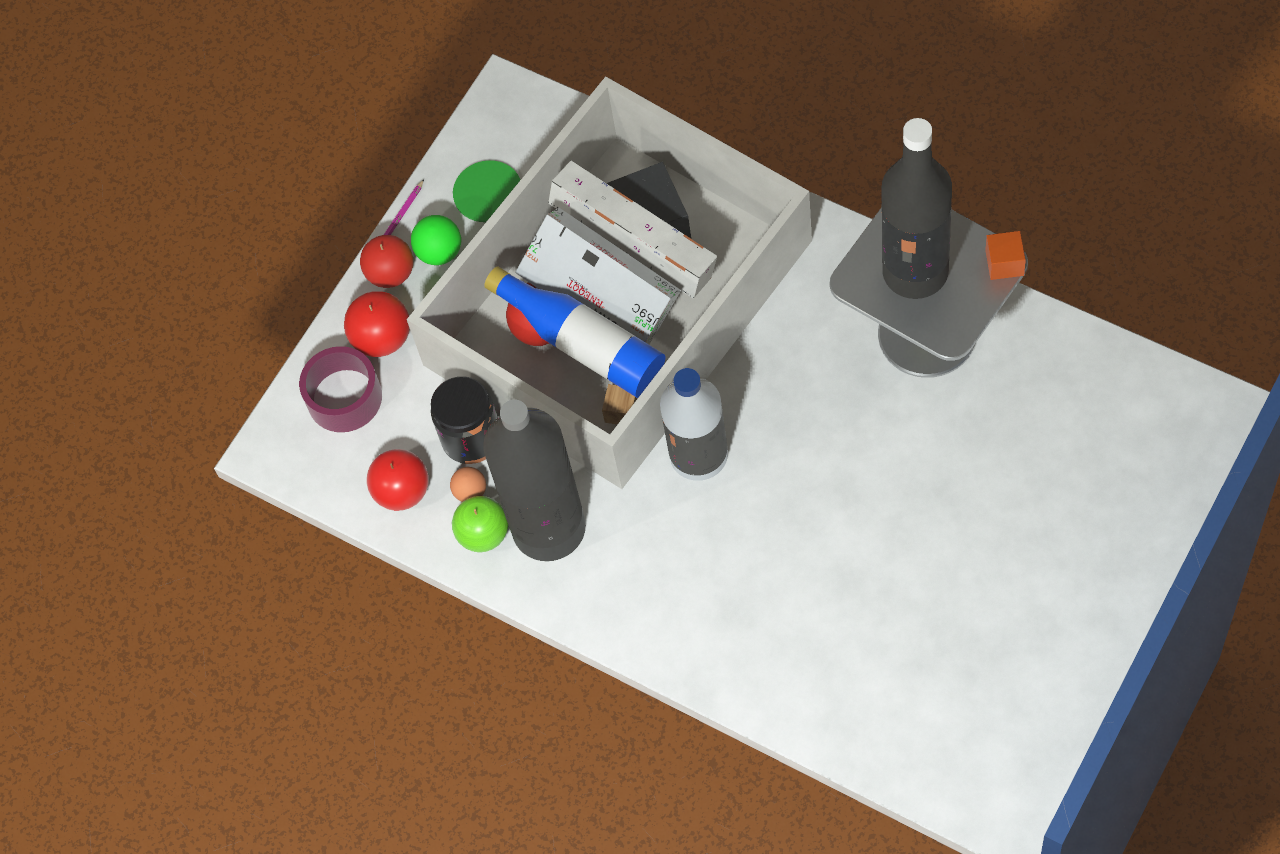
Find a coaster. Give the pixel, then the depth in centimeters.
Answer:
[483,189], 325.1 centimeters

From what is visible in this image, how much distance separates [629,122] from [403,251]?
1.058 feet

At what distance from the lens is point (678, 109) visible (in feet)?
14.158

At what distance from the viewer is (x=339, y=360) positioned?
3.138 meters

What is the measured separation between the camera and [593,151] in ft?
10.591

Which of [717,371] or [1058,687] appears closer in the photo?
[1058,687]

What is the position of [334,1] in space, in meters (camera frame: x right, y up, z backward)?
(-0.527, 0.734, -4.471)

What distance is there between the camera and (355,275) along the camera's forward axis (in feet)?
10.560

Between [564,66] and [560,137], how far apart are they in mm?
1261

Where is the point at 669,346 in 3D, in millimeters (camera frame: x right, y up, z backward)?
(36, 97, -3134)

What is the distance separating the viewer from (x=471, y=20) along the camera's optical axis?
14.530ft

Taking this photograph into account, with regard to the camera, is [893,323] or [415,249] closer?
[893,323]

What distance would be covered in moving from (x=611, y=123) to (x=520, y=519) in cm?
57.8

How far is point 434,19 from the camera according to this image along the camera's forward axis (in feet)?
14.555

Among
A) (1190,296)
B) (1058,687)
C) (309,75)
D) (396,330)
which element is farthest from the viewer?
(309,75)

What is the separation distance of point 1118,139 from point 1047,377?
1.247 m

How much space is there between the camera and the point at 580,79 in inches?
171.57

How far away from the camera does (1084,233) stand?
4148mm

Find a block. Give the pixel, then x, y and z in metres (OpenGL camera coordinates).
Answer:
[616,404], at (-0.028, 0.027, -3.068)
